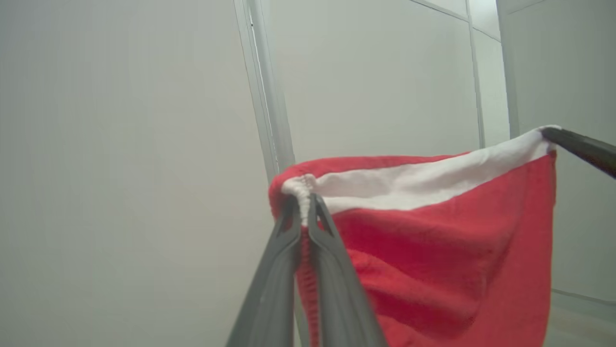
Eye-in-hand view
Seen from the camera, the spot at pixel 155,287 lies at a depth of 37 centimetres.
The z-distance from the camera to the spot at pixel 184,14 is 38 centimetres.
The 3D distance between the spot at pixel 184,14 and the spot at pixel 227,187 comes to 30 centimetres.
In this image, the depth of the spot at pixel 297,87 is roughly 53 centimetres.
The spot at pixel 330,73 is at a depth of 58 centimetres.
